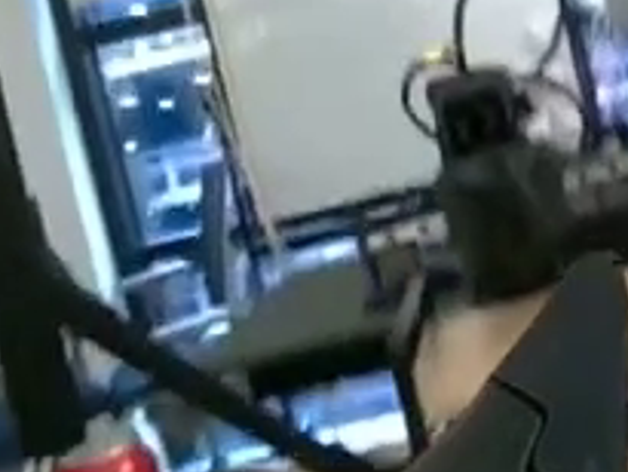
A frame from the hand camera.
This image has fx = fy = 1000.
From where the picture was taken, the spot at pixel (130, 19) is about 383cm away.
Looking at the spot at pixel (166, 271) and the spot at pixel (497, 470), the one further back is the spot at pixel (166, 271).
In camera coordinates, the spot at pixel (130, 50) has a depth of 385cm.
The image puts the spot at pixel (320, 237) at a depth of 355cm.
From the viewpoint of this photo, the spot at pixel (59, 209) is 383cm away.
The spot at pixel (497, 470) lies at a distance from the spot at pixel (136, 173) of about 392cm.
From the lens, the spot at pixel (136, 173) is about 392cm away.
